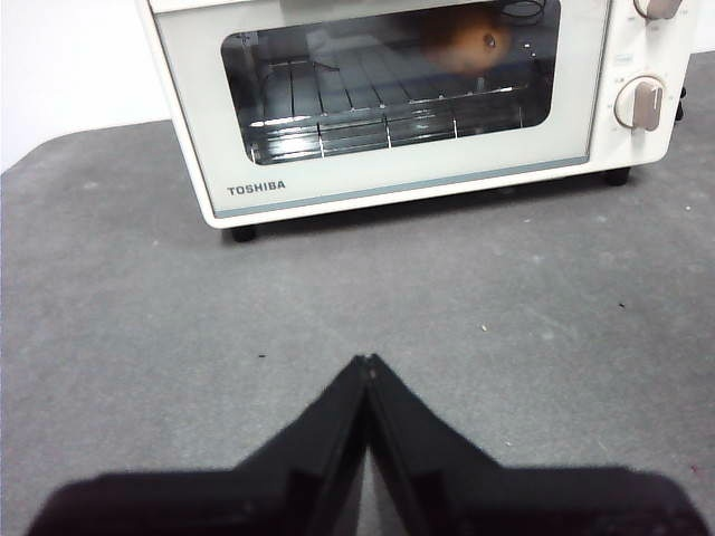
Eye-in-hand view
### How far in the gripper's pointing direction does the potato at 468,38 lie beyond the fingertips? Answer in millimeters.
about 266 millimeters

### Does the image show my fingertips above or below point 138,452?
above

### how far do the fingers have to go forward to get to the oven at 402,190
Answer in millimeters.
about 273 millimeters

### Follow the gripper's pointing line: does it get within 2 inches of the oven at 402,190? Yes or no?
yes

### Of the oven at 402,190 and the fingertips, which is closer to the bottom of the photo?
the fingertips

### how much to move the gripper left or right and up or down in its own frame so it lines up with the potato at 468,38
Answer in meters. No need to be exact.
0.07 meters to the right and 0.10 meters up

